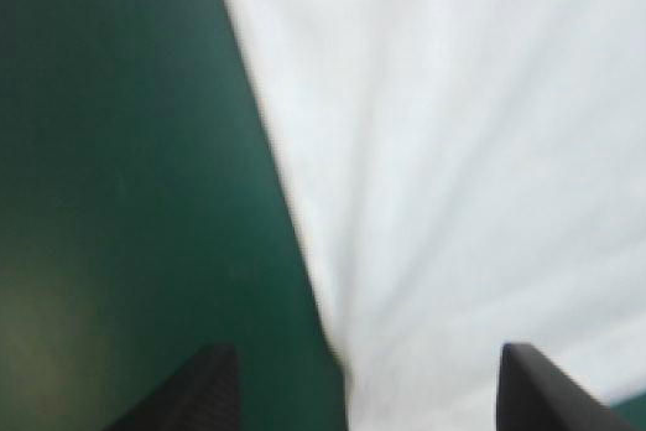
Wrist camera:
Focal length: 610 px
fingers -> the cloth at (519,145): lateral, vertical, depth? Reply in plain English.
Approximately 5.6 cm to the right, 1.9 cm up and 12.2 cm forward.
